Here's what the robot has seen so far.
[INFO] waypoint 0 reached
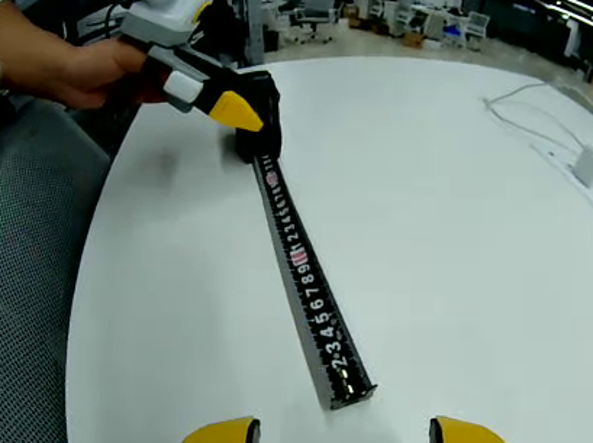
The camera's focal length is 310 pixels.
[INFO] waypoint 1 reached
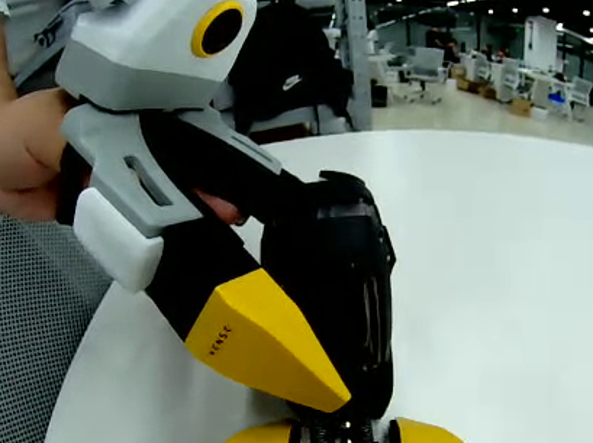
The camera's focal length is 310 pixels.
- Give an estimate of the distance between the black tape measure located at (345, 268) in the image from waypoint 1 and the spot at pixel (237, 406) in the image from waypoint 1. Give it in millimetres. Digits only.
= 96
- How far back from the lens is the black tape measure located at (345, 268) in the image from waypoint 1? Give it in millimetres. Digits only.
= 92
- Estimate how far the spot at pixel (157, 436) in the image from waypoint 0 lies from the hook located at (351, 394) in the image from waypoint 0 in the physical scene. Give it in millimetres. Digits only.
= 118
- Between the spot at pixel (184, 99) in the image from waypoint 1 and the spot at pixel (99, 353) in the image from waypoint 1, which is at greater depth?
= spot at pixel (99, 353) in the image from waypoint 1
